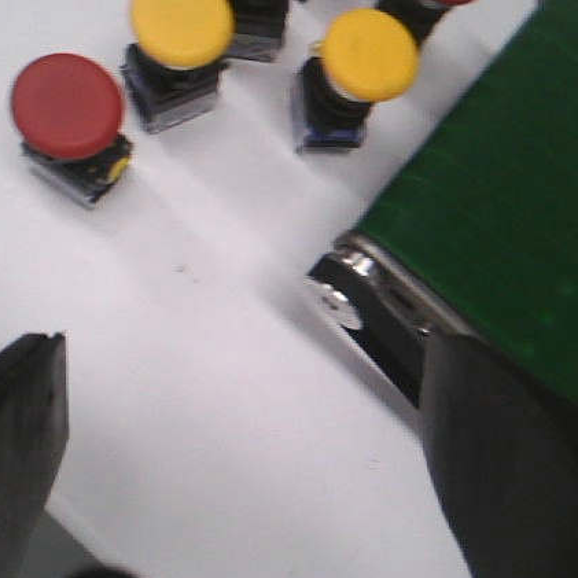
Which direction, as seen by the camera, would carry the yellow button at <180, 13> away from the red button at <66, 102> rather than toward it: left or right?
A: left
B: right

B

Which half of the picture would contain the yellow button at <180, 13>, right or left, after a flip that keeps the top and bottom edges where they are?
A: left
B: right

B

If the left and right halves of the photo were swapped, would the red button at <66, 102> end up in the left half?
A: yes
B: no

B

